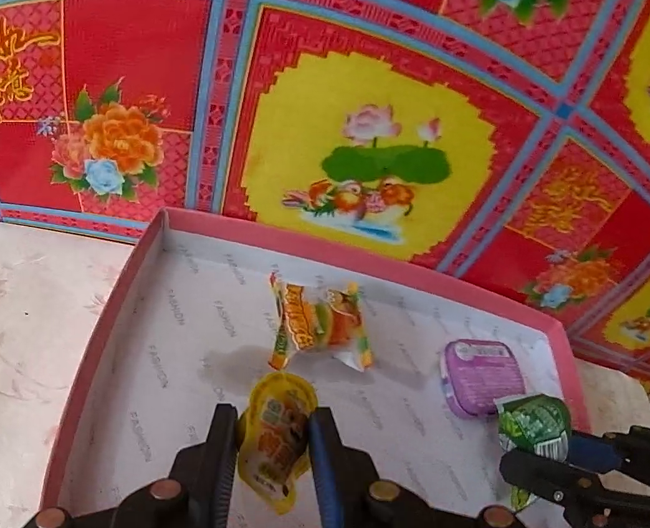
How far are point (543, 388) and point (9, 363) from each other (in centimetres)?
33.1

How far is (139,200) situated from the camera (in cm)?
18.5

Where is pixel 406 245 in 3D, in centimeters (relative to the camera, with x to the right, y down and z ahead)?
(4.6, -1.1, 21.1)

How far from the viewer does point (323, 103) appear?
0.153 m

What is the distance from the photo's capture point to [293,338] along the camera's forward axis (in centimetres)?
17.2

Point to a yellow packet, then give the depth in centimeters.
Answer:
[276, 448], 10.0 centimeters

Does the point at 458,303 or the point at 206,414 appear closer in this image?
the point at 206,414

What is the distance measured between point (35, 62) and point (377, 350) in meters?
0.231

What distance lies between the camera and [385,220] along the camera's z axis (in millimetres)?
199

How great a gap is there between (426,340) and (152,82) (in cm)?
20.3

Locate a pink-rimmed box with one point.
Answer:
(503,302)

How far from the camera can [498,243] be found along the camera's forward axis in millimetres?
207

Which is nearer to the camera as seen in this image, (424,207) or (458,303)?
(424,207)

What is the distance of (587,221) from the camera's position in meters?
0.189

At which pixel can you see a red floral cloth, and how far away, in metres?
(410,49), 0.134 metres

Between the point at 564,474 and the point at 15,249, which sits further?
the point at 15,249

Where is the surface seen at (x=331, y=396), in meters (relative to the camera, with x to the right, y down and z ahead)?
(0.004, 0.065, 0.180)

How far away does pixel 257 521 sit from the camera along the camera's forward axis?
0.128 m

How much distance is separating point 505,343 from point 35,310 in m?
0.299

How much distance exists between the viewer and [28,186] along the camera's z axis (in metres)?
0.169
